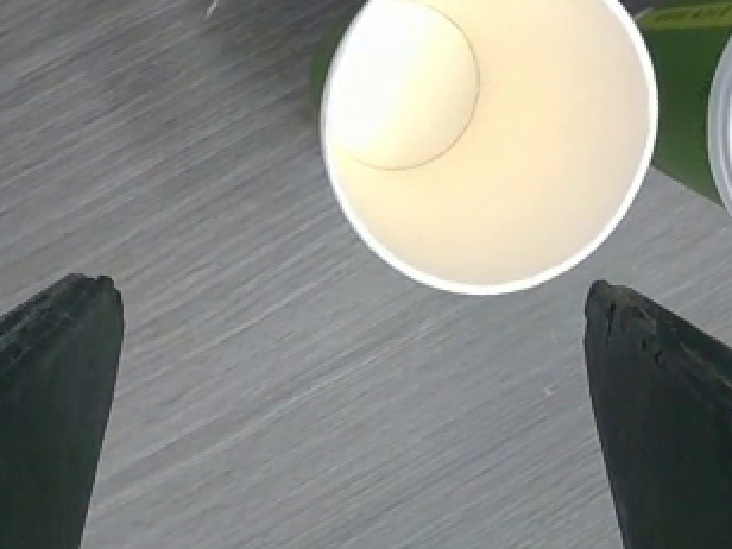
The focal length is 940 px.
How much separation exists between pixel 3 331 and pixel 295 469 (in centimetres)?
26.1

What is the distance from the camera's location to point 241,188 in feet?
1.092

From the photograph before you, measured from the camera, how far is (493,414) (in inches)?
14.94

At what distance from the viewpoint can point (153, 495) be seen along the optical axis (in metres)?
0.359

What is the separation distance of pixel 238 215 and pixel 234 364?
0.186 feet

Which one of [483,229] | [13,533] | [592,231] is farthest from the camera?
[483,229]

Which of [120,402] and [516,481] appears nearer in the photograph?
[120,402]

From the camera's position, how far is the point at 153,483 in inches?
14.09

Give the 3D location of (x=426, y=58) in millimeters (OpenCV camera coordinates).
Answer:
(21, -76, 324)

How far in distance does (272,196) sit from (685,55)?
14.8cm

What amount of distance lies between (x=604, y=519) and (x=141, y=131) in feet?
0.818

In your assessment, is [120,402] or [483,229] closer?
[483,229]

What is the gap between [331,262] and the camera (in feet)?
1.141

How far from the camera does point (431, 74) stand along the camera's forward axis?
32.6 centimetres

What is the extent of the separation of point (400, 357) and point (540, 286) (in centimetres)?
6.2

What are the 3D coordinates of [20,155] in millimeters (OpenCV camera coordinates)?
(-117, -41, 314)

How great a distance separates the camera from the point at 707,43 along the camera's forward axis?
264mm

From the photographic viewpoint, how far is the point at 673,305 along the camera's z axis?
1.257 ft

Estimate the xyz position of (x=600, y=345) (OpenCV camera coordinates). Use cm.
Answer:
(3.5, 1.0, 14.0)

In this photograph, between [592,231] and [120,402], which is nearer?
[592,231]

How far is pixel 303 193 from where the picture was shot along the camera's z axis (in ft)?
1.109

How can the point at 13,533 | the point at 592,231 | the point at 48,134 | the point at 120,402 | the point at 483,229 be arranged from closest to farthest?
the point at 13,533, the point at 592,231, the point at 483,229, the point at 48,134, the point at 120,402

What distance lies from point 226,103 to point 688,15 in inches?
6.17
